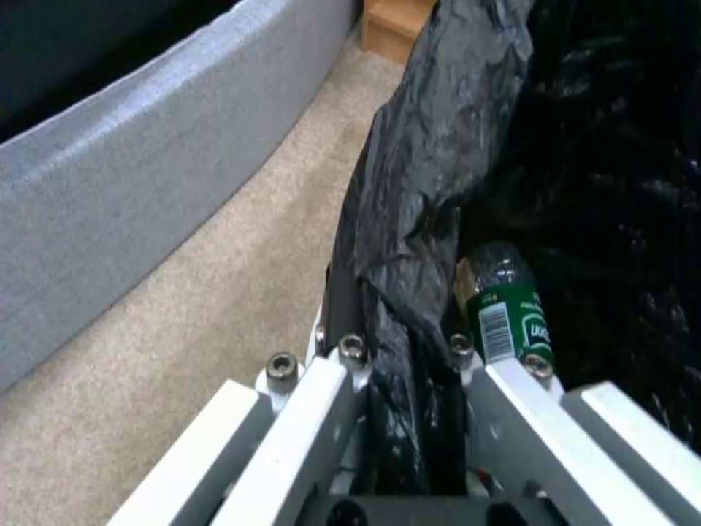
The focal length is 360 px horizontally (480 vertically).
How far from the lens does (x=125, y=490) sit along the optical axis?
372mm

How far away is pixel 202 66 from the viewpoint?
0.437 m

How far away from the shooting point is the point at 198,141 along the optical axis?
47.0 cm

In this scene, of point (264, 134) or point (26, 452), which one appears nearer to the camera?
point (26, 452)

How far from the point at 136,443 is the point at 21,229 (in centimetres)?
20.1

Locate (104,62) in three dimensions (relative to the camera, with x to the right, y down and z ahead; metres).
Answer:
(-0.265, -0.160, 0.377)

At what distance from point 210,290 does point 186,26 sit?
25.5 cm

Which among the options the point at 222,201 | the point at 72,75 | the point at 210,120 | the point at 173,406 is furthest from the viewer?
the point at 222,201

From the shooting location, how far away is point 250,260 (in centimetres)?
51.9

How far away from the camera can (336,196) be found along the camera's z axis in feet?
1.943

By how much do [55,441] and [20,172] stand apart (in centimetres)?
22.0

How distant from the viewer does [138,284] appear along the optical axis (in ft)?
1.595

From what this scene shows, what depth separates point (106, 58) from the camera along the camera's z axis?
378 mm

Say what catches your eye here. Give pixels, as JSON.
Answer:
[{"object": "bag", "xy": [416, 220]}, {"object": "green label", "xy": [507, 310]}]

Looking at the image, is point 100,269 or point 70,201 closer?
point 70,201

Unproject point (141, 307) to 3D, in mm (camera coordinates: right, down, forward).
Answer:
(-280, 45, 471)

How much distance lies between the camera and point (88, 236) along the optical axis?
1.314 feet

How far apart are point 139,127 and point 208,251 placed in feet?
0.537
